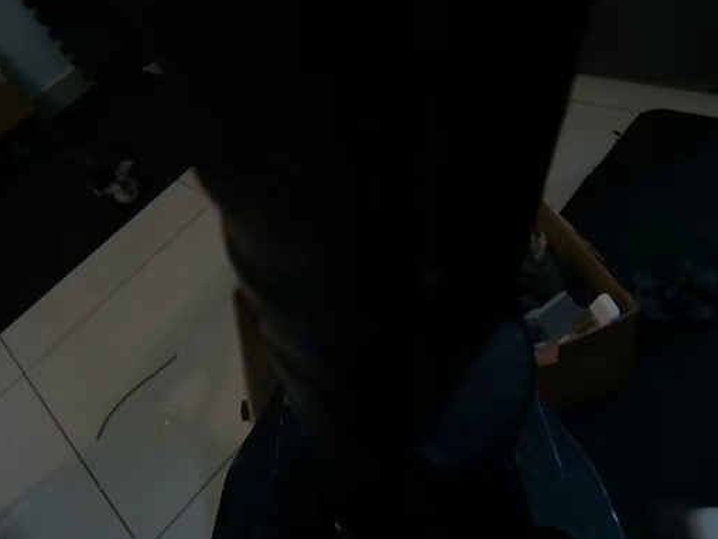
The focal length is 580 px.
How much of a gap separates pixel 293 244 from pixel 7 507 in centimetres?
105.9

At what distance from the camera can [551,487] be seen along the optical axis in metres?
0.066

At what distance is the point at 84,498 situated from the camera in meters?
0.847

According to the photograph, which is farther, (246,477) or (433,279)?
(246,477)

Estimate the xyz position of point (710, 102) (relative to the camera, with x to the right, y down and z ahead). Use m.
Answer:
(0.541, -0.256, 0.862)

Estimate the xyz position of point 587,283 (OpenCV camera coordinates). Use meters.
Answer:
(0.234, 0.015, 0.573)

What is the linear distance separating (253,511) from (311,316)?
0.028 m

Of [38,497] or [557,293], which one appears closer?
[557,293]

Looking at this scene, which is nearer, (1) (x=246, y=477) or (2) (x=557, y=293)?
(1) (x=246, y=477)

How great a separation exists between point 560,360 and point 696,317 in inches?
7.25

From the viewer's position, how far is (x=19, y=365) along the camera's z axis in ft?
3.409

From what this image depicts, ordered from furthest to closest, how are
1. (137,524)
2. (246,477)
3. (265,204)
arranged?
(137,524)
(246,477)
(265,204)

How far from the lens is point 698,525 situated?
474 mm

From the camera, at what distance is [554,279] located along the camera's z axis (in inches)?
22.75

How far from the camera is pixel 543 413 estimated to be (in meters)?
0.079

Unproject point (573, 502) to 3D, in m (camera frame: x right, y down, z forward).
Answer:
(0.025, 0.027, 0.065)

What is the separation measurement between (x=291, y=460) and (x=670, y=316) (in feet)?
2.040

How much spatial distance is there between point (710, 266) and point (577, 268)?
179mm

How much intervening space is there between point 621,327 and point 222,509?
511 millimetres

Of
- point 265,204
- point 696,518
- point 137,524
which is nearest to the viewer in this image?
point 265,204

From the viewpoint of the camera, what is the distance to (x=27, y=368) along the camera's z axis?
1029mm

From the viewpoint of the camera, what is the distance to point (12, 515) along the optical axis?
87.0 cm

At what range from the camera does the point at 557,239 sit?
24.14 inches
